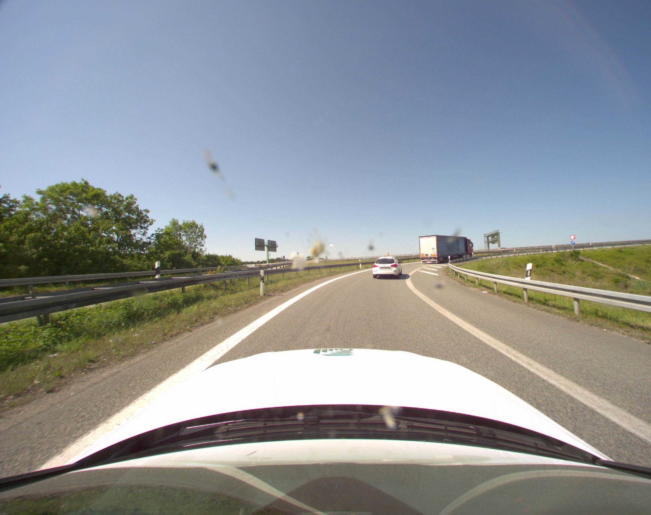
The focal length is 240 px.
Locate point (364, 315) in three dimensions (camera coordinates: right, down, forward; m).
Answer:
(0.93, 1.58, 6.55)

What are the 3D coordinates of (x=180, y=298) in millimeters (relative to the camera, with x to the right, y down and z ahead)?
(-4781, 1336, 7804)

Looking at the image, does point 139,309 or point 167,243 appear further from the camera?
point 167,243

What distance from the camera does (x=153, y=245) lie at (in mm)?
25999

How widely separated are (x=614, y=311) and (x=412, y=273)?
13.9 metres

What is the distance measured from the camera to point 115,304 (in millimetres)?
6644

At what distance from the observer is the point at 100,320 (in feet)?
17.3

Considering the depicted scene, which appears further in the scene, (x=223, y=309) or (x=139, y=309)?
(x=223, y=309)

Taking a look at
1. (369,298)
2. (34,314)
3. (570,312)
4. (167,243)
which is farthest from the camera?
(167,243)

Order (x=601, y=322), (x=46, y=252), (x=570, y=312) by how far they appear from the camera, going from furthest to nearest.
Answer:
(x=46, y=252)
(x=570, y=312)
(x=601, y=322)

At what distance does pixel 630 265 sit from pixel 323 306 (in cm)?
6100

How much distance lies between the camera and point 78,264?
17.5m

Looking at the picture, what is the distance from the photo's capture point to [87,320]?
16.7ft

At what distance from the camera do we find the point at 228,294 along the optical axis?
980 cm

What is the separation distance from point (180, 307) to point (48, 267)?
47.9 feet

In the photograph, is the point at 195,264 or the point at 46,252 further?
the point at 195,264

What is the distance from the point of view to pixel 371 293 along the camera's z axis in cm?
1029

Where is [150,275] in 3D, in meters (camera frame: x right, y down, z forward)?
(-14.50, 1.53, 19.70)

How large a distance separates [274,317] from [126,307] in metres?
3.68

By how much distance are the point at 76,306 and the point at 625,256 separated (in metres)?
70.6

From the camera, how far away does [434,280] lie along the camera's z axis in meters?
15.5

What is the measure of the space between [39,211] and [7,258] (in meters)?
12.2

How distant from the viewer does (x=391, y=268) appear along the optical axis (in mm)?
15467
